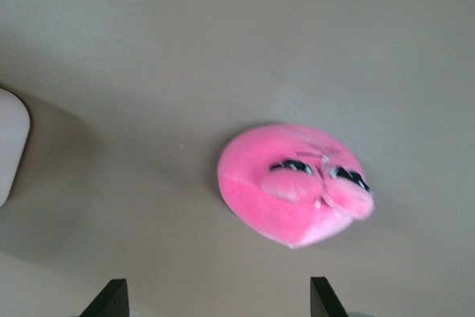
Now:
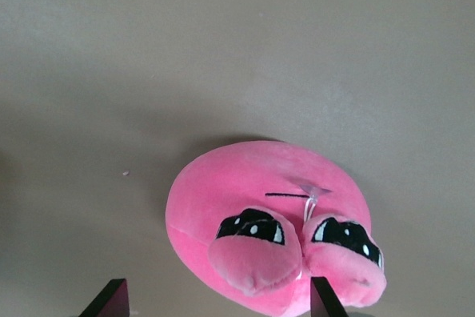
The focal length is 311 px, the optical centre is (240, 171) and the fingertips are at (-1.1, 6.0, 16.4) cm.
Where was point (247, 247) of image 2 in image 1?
[291, 173]
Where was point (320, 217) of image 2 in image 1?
[332, 166]
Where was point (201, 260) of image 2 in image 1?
[249, 197]
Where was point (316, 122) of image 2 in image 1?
[327, 115]
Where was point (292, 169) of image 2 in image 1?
[313, 140]
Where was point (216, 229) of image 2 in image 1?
[264, 171]
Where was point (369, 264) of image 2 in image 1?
[363, 191]
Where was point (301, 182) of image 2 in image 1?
[319, 148]
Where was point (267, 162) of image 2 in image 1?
[296, 134]
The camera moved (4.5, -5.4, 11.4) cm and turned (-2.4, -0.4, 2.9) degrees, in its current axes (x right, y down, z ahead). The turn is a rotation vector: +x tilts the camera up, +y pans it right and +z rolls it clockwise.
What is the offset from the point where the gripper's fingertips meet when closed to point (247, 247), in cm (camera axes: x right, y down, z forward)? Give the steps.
Same point in image 1: (291, 173)
Lens distortion: small
Without the rotation = (291, 173) rotated by (2.4, 0.4, -2.9) degrees = (293, 157)
Parallax in y = 157 - 247 = -90 px
Pixels from centre = 157 - 171 = -14 px
Depth = (focal length * move down - pixels from centre * move ahead) / parallax = (311 * (-5.4) - (-14) * 11.4) / (-90) = (-1679.4 - (-159.6)) / (-90) = -1519.8 / (-90) = 16.9 cm
Right of the camera = (x - centre x) * depth / focal length = (247 - 240) * 16.9 / 311 = 0.4 cm
Down from the camera = (y - centre y) * depth / focal length = (247 - 171) * 16.9 / 311 = 4.1 cm
Offset = (right, down, depth) - fingertips = (0.4, 4.1, 16.9) - (-1.1, 6.0, 16.4) = (1.5, -1.9, 0.5) cm
If I closed now, would that point be between the fingertips? maybe
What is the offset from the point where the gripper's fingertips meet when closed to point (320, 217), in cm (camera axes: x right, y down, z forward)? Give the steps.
Same point in image 1: (332, 166)
Lens distortion: small
Without the rotation = (332, 166) rotated by (2.4, 0.4, -2.9) degrees = (334, 148)
Parallax in y = 148 - 217 = -69 px
Pixels from centre = 148 - 171 = -23 px
Depth = (focal length * move down - pixels from centre * move ahead) / parallax = (311 * (-5.4) - (-23) * 11.4) / (-69) = (-1679.4 - (-262.2)) / (-69) = -1417.2 / (-69) = 20.5 cm
Right of the camera = (x - centre x) * depth / focal length = (320 - 240) * 20.5 / 311 = 5.3 cm
Down from the camera = (y - centre y) * depth / focal length = (217 - 171) * 20.5 / 311 = 3.0 cm
Offset = (right, down, depth) - fingertips = (5.3, 3.0, 20.5) - (-1.1, 6.0, 16.4) = (6.4, -3.0, 4.1) cm
If I closed now, would that point be between the fingertips? no
